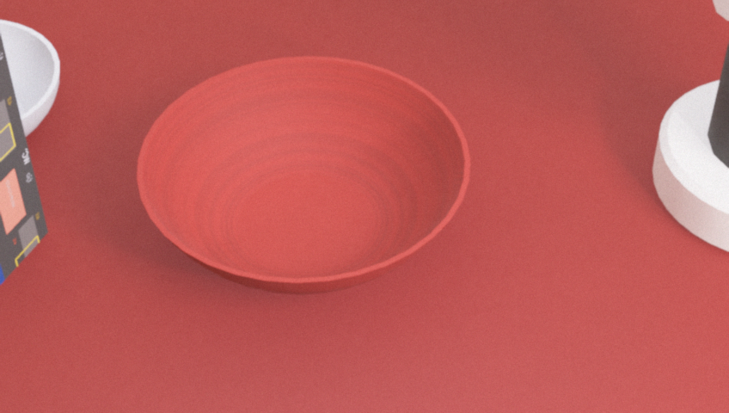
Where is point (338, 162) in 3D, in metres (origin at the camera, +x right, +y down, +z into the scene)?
(-0.016, -0.027, 0.816)

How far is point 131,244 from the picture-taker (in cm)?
77.6

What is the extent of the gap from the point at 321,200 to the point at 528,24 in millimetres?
223

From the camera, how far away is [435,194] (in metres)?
0.767

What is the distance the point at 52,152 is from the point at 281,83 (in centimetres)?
14.8

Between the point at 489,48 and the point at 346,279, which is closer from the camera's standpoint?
the point at 346,279

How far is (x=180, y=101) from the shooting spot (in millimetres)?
785

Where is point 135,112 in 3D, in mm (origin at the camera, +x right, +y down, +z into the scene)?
(-145, -60, 859)

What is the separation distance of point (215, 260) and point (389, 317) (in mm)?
100

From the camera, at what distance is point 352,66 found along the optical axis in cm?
81.0

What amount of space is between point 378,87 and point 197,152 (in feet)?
0.376

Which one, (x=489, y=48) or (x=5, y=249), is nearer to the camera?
(x=5, y=249)

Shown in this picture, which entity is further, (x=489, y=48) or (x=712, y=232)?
(x=489, y=48)

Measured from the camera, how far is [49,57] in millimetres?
846

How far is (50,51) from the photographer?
841 millimetres

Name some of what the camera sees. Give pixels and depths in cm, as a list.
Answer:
- bowl [303, 173]: 81.2 cm

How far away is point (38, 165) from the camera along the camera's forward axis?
32.43 inches

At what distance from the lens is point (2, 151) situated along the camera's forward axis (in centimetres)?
71.4
